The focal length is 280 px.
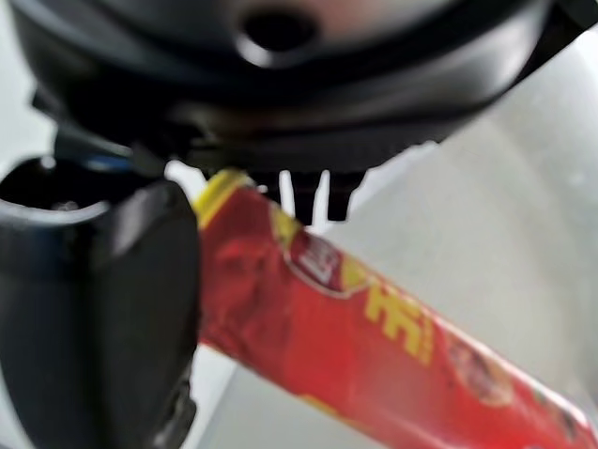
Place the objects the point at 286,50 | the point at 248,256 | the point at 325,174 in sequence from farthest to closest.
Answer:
1. the point at 325,174
2. the point at 248,256
3. the point at 286,50

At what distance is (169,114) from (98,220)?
0.027 m

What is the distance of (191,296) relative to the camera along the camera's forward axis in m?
0.086

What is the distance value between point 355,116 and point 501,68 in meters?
0.030

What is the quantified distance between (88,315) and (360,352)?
0.084m

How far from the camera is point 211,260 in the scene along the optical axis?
0.092 metres

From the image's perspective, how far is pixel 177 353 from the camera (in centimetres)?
8.4

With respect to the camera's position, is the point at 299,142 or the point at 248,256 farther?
the point at 248,256

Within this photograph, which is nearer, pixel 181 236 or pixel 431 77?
pixel 431 77

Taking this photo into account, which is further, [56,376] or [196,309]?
[196,309]

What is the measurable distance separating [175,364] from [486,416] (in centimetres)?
11.8

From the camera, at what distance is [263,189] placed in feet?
0.388

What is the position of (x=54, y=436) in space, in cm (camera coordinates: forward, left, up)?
(6.5, 5.9, -5.1)

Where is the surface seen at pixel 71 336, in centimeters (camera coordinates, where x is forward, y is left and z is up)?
(6.1, 5.0, -2.5)

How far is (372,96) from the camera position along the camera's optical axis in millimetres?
53

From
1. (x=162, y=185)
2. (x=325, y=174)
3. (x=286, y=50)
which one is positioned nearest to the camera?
(x=286, y=50)

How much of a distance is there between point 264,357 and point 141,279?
49mm

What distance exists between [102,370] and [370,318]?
0.084m

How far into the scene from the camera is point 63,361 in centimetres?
6.2

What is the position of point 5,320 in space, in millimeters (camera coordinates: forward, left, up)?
(56, 61, -20)

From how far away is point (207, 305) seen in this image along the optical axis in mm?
91

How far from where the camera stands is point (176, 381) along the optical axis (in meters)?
0.086

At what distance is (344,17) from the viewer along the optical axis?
4.6cm
